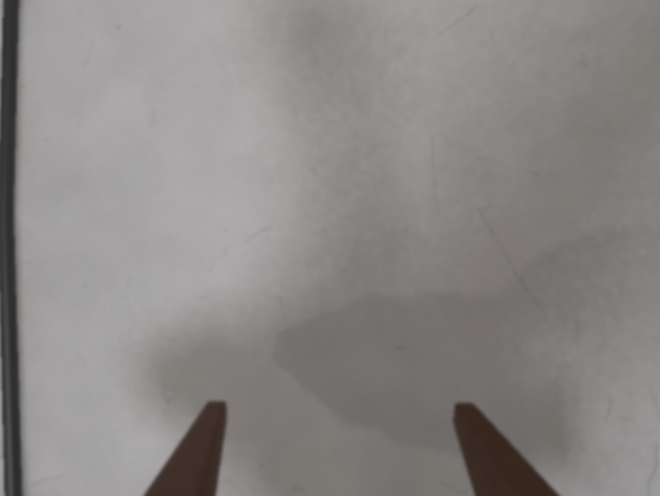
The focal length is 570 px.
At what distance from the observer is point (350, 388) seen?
0.165 meters

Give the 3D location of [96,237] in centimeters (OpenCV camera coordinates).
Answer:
(-7.5, -0.3, 17.8)

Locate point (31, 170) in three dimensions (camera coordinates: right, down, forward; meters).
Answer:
(-0.100, -0.026, 0.182)

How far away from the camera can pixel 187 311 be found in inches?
6.81

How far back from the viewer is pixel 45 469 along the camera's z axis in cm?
18.1

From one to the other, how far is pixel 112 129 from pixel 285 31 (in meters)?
0.064

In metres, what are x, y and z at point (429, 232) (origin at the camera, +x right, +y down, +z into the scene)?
(0.027, -0.005, 0.161)

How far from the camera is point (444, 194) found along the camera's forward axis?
0.160m

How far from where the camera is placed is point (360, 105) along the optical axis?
0.537 feet

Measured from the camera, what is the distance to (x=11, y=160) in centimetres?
18.0

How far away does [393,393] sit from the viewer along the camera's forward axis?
0.163 meters

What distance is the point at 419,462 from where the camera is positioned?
16.2cm

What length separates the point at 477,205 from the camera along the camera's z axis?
0.520 ft
